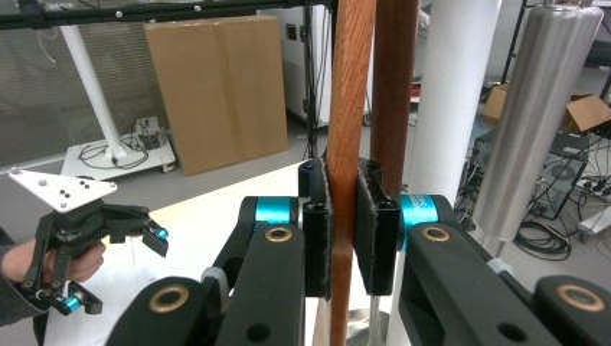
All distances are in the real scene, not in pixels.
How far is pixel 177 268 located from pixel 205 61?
1.521m

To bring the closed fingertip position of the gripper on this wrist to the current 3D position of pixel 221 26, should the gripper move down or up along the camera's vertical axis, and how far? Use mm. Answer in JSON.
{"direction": "up", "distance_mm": 814}

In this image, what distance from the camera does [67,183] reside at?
1.118ft

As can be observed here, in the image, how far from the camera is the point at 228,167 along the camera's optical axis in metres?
2.108

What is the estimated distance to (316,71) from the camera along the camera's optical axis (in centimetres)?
175.6

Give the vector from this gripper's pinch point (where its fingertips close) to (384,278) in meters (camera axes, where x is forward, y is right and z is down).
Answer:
(-0.031, 0.012, 0.021)

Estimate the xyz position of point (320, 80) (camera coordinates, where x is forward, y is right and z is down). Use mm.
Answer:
(1753, 83, -516)

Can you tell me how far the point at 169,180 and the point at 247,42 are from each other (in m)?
0.988

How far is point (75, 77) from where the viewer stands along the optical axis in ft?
7.232

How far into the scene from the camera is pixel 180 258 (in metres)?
0.550

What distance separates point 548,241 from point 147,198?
82.40 inches

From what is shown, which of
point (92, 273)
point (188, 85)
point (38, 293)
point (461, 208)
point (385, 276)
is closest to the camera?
point (385, 276)

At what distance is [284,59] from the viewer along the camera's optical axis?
2.438 m

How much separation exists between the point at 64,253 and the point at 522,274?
5.044 ft

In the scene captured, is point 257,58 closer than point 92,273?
No

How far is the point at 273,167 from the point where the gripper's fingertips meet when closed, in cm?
199.3

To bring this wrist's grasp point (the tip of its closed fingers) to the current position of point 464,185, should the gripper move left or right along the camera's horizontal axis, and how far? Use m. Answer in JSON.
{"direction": "right", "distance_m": 0.861}

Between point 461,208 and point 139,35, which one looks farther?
point 139,35

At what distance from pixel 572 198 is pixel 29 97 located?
3430mm

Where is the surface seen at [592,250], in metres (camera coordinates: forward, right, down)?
(1.377, 1.271, 0.345)

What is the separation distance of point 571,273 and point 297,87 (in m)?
1.956

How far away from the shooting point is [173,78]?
5.720ft

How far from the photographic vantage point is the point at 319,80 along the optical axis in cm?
175.7

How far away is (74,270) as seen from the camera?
366 mm

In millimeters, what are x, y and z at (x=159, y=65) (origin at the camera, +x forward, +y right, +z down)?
(1678, -789, -575)

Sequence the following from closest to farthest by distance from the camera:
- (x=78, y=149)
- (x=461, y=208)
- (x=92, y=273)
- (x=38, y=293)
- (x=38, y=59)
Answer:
(x=38, y=293) < (x=92, y=273) < (x=461, y=208) < (x=38, y=59) < (x=78, y=149)

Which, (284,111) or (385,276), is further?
(284,111)
